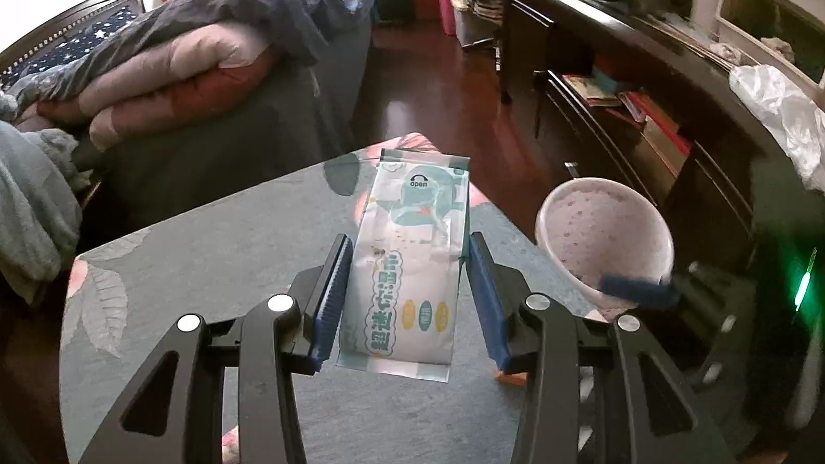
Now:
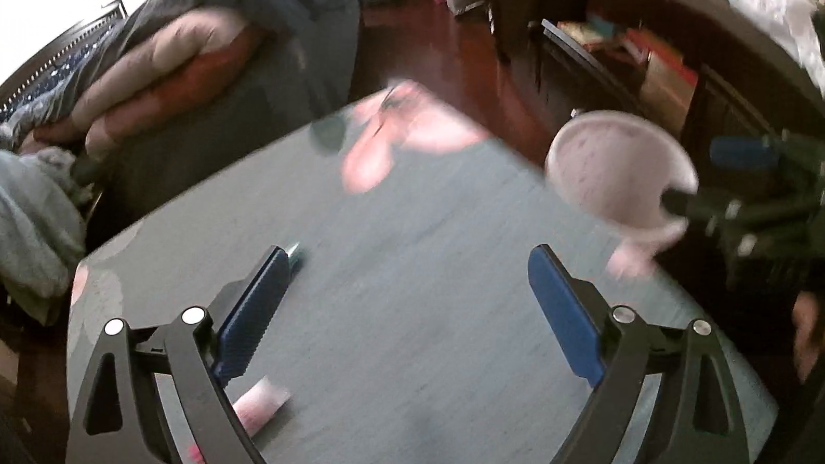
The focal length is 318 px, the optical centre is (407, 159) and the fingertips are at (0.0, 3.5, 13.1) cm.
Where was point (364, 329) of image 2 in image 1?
[365, 361]
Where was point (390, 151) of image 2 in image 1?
[401, 199]
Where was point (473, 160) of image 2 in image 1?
[474, 217]
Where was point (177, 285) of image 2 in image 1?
[186, 297]
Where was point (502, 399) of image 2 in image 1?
[479, 428]
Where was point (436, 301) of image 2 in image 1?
[430, 343]
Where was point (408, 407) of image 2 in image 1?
[400, 429]
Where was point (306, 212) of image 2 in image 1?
[318, 246]
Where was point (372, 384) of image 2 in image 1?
[370, 408]
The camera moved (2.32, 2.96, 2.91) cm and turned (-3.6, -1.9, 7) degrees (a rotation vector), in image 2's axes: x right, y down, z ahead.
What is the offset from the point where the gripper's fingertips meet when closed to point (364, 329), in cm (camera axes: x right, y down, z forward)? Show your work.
Match in image 1: (365, 361)
Lens distortion: too large to triangulate
Estimated depth ≈ 18.2 cm
Right of the camera ≈ -2.7 cm
Down from the camera ≈ 10.9 cm
Offset = (right, down, depth) - fingertips = (-2.7, 10.9, 18.2) - (0.0, 3.5, 13.1) = (-2.7, 7.4, 5.1) cm
Between the fingers? no
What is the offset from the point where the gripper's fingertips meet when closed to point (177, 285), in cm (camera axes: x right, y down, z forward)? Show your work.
Match in image 1: (186, 297)
Lens distortion: too large to triangulate
Estimated depth ≈ 22.3 cm
Right of the camera ≈ -21.5 cm
Down from the camera ≈ 11.9 cm
Offset = (right, down, depth) - fingertips = (-21.5, 11.9, 22.3) - (0.0, 3.5, 13.1) = (-21.5, 8.4, 9.2) cm
Between the fingers? no
